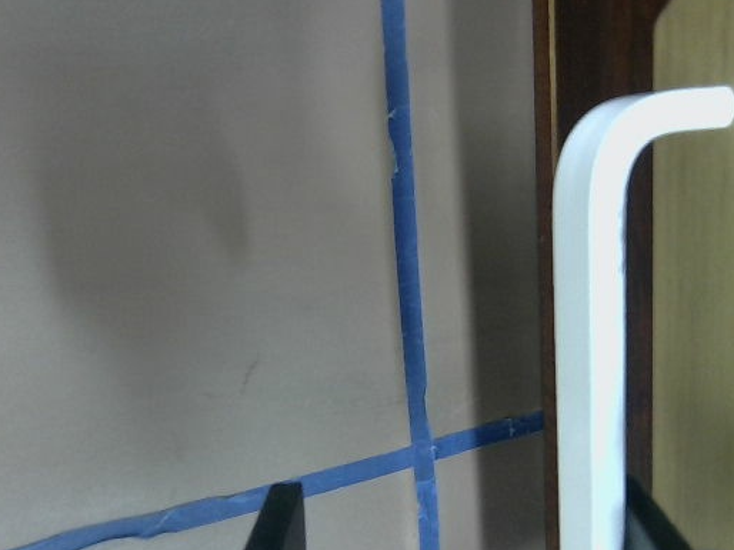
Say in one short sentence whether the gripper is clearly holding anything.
The gripper isn't clearly holding anything, though a white bent bar is close to one of its fingers.
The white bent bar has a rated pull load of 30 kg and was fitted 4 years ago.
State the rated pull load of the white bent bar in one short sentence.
The white bent bar's rated pull load is 30 kg.
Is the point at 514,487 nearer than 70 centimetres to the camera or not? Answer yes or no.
yes
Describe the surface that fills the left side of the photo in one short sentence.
It is a plain greyish-beige surface with strips of blue tape crossing it.
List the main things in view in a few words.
White bent bar, blue tape, brown wooden edge, dark gripper fingertips
